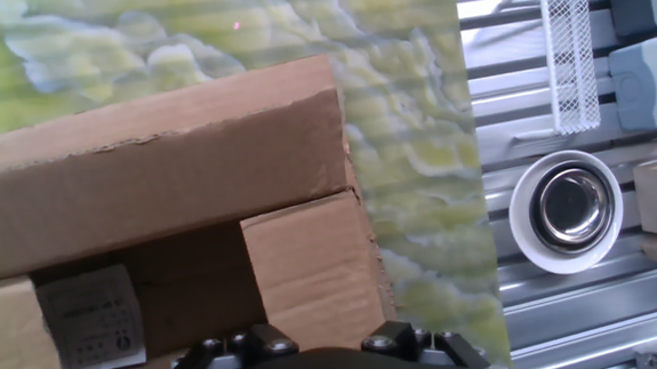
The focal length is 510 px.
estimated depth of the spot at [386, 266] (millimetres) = 416
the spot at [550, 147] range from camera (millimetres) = 436
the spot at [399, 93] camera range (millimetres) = 411
